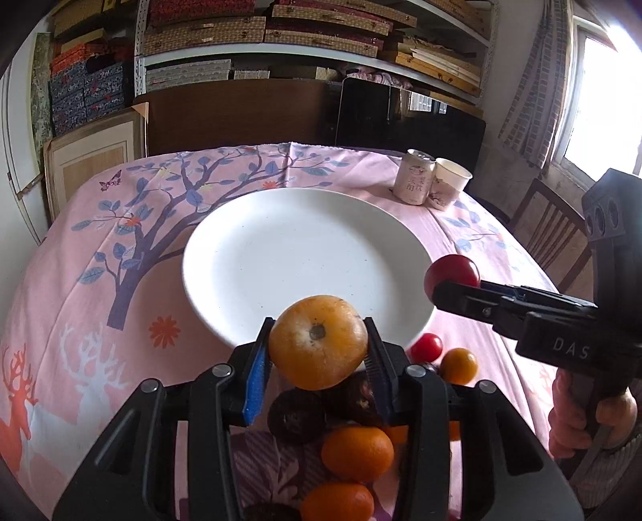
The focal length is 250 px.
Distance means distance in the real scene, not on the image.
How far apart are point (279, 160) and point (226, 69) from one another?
0.806 metres

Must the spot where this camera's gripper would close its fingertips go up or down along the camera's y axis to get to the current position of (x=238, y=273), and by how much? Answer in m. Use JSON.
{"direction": "up", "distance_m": 0.025}

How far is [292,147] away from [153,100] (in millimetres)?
816

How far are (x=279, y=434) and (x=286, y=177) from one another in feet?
1.246

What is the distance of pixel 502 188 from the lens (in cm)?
117.7

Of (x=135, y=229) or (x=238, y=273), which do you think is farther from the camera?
(x=135, y=229)

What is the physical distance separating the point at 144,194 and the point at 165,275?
0.212 metres

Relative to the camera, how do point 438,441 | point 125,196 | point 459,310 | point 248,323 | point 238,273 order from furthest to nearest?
point 125,196 > point 238,273 > point 248,323 > point 459,310 > point 438,441

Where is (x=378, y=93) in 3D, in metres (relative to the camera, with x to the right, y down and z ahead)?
(0.278, -0.771, 0.897)

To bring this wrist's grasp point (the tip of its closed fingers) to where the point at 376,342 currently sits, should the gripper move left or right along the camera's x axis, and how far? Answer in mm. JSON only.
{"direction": "right", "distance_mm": 25}

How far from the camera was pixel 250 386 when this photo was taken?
0.245 ft

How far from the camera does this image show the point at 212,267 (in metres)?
0.231

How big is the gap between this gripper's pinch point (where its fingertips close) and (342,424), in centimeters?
9.2

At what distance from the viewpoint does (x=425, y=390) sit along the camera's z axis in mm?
66

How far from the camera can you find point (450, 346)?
0.217 m

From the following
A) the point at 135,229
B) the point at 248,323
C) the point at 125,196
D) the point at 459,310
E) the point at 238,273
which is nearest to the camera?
the point at 459,310

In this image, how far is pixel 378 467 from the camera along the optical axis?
10.5 cm

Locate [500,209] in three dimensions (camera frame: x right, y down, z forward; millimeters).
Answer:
(1163, -343, 1229)

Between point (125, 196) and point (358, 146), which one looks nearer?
point (125, 196)

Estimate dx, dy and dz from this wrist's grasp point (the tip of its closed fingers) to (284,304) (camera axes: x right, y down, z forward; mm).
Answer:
(-31, 3, 97)

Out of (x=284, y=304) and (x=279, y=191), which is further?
(x=279, y=191)

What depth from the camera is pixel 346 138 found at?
1.032m

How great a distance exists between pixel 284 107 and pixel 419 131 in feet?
2.251

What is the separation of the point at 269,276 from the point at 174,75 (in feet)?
3.665

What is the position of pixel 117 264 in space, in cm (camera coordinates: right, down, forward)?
(-24.2, 0.1, 22.7)

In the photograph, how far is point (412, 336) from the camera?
181 millimetres

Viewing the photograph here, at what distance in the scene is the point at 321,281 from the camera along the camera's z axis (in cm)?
25.5
